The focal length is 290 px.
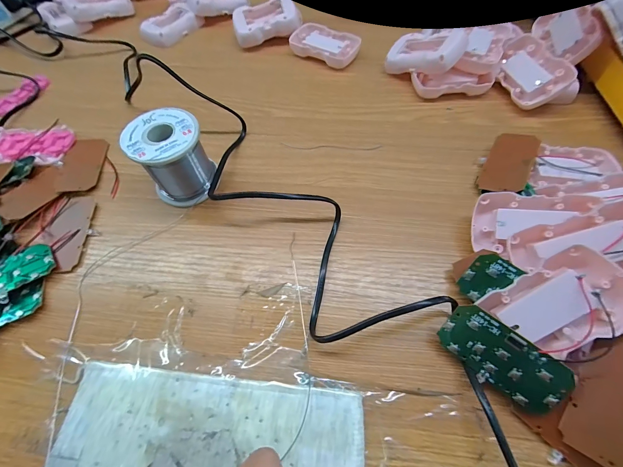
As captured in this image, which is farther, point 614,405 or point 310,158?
point 310,158

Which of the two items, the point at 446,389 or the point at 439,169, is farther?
the point at 439,169

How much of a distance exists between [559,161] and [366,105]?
200 mm

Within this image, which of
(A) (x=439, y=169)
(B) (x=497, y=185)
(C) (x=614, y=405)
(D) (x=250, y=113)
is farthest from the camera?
(D) (x=250, y=113)

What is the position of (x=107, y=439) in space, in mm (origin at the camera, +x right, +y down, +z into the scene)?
(-133, 134, 190)

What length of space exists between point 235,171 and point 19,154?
9.34 inches

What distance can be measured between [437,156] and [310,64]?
210 millimetres

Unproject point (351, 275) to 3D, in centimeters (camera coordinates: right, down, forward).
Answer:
(3.3, 3.5, 24.5)

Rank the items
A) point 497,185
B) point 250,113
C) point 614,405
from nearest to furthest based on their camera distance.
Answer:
1. point 614,405
2. point 497,185
3. point 250,113

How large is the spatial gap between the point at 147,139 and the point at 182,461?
235 mm

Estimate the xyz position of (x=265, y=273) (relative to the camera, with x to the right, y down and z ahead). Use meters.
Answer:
(-0.039, 0.034, 0.248)

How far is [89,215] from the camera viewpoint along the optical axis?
10.98 inches

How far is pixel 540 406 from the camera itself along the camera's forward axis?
0.184 m

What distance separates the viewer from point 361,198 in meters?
0.279

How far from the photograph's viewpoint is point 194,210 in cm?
27.9

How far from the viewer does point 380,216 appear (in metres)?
0.270

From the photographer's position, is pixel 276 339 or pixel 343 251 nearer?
pixel 276 339

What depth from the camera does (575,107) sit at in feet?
1.065

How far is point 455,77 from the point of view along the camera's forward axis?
12.86 inches

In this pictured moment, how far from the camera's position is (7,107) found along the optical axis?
13.96 inches

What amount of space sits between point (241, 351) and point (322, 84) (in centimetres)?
31.8

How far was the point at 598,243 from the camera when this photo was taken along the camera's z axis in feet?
0.648

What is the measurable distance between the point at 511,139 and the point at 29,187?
47.5 centimetres
